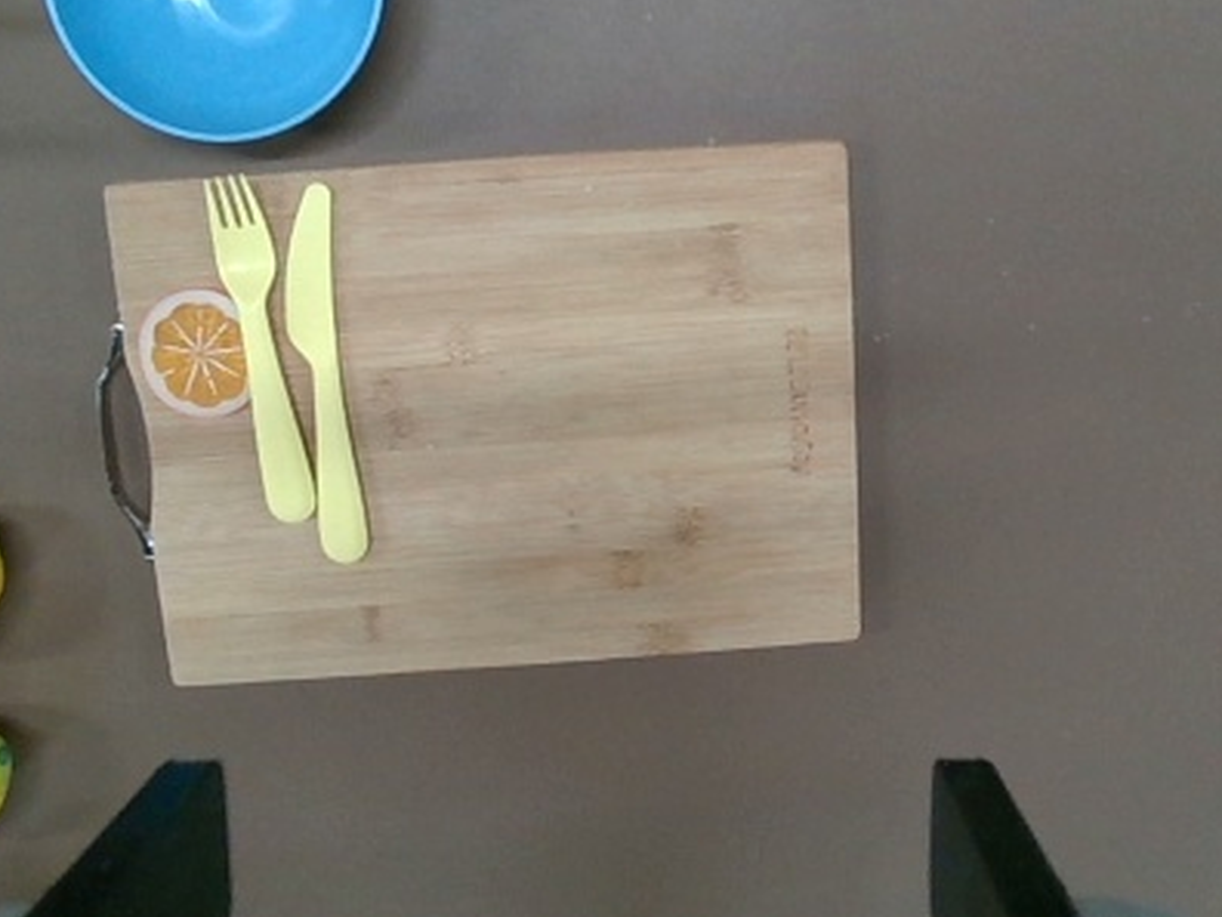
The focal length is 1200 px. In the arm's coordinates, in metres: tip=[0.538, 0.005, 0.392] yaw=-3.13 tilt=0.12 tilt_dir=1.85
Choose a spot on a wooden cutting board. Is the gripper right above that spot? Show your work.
Wooden cutting board: at (597, 350)
Spot straight below the gripper: (608, 301)
Error right in the image: about -0.005 m
Error up in the image: about -0.022 m
Image right, in the arm's axes = (cos(yaw), sin(yaw)) = (cos(-3.13), sin(-3.13)) = (-1.000, -0.012)
Image up, in the arm's axes = (-sin(yaw), cos(yaw)) = (0.012, -1.000)
Move = error right * image right + error up * image up = -0.005 * (-1.000, -0.012) + (-0.022) * (0.012, -1.000) = (0.005, 0.022) m
New position = tip + move = (0.538, 0.005) + (0.005, 0.022) = (0.543, 0.027) m
Distance to move = sqrt(0.005^2 + 0.022^2) = 0.023 m
Lined up (within 0.02 m)? 0.023 >= 0.02, so no
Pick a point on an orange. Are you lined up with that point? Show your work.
Orange: at (192, 344)
Spot straight below the gripper: (608, 301)
Error right in the image: about -0.185 m
Error up in the image: about -0.014 m
Image right, in the arm's axes = (cos(yaw), sin(yaw)) = (cos(-3.13), sin(-3.13)) = (-1.000, -0.012)
Image up, in the arm's axes = (-sin(yaw), cos(yaw)) = (0.012, -1.000)
Move = error right * image right + error up * image up = -0.185 * (-1.000, -0.012) + (-0.014) * (0.012, -1.000) = (0.185, 0.016) m
New position = tip + move = (0.538, 0.005) + (0.185, 0.016) = (0.723, 0.021) m
Distance to move = sqrt(0.185^2 + 0.016^2) = 0.186 m
Lined up (within 0.02 m)? 0.186 >= 0.02, so no
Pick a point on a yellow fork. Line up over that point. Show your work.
Yellow fork: at (248, 257)
Spot straight below the gripper: (608, 301)
Error right in the image: about -0.158 m
Error up in the image: about 0.024 m
Image right, in the arm's axes = (cos(yaw), sin(yaw)) = (cos(-3.13), sin(-3.13)) = (-1.000, -0.012)
Image up, in the arm's axes = (-sin(yaw), cos(yaw)) = (0.012, -1.000)
Move = error right * image right + error up * image up = -0.158 * (-1.000, -0.012) + 0.024 * (0.012, -1.000) = (0.158, -0.022) m
New position = tip + move = (0.538, 0.005) + (0.158, -0.022) = (0.696, -0.017) m
Distance to move = sqrt(0.158^2 + (-0.022)^2) = 0.160 m
Lined up already (within 0.02 m)? 0.160 >= 0.02, so no
